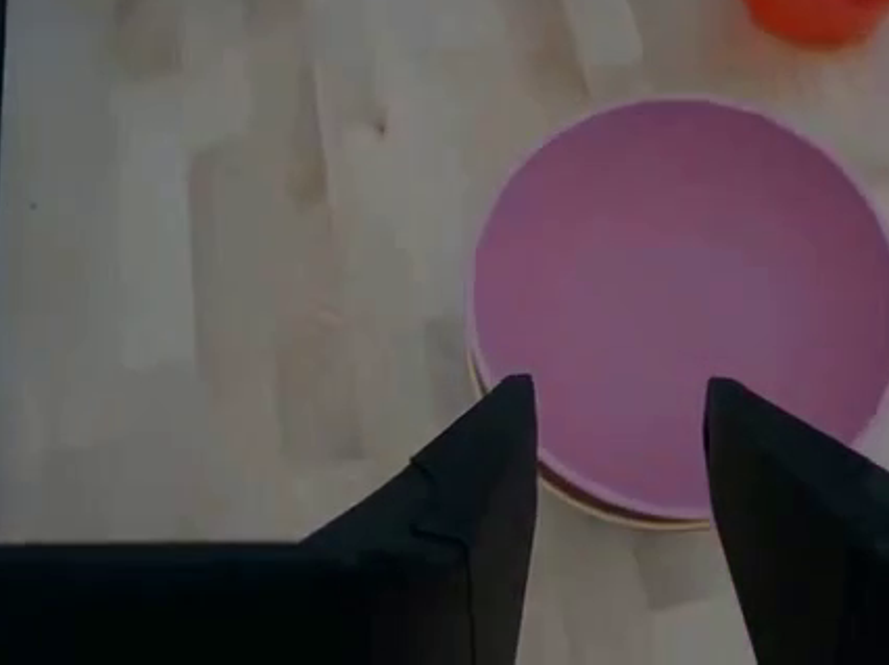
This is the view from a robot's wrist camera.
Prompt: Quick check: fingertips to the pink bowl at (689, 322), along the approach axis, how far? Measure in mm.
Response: approx. 153 millimeters

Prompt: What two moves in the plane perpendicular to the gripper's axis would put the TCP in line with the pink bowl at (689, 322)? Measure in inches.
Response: 1.8 inches to the right; 1.9 inches down

